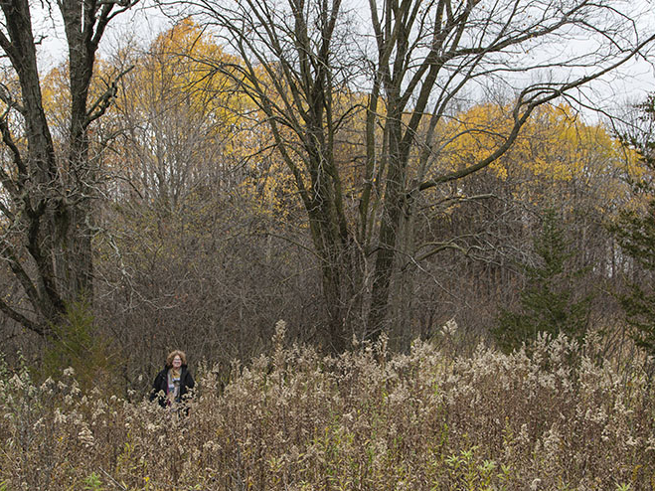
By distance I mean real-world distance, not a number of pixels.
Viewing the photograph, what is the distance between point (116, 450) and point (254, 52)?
827cm

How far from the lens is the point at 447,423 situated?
19.2 ft

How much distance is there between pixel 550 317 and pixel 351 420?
31.3 feet

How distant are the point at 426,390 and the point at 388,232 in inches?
314

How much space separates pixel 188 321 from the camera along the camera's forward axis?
1251 cm

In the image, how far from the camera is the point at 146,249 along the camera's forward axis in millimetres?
12788

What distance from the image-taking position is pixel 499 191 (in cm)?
2670

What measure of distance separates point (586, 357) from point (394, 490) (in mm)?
3413

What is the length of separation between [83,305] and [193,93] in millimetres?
4958

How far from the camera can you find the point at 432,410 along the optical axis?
534 centimetres

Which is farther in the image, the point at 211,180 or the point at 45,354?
the point at 211,180

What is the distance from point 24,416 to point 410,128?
9.45 meters

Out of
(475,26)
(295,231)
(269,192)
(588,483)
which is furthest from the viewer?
(269,192)

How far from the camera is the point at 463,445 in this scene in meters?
5.36

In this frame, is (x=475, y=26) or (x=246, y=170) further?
(x=246, y=170)

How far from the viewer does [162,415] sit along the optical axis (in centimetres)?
558

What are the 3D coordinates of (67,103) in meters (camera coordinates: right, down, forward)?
(-10.24, -5.57, 26.48)

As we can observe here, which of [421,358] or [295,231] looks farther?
[295,231]

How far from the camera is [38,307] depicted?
1178 centimetres

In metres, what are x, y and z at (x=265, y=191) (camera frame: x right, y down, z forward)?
(-1.82, -1.60, 19.98)

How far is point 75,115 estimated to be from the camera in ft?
38.3

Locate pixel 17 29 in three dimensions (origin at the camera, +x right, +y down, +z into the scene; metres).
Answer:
(-5.22, -3.64, 11.33)

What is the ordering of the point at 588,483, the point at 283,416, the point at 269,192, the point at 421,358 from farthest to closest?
1. the point at 269,192
2. the point at 421,358
3. the point at 283,416
4. the point at 588,483
